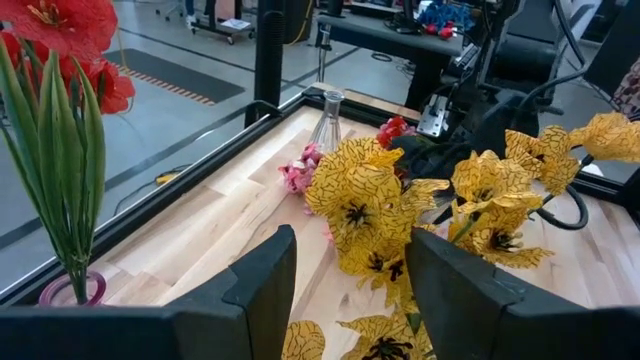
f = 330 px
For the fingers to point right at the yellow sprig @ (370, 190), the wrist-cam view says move up.
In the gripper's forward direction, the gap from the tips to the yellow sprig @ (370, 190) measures 0.6 cm.
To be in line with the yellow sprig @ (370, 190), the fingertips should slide 0.6 cm right.
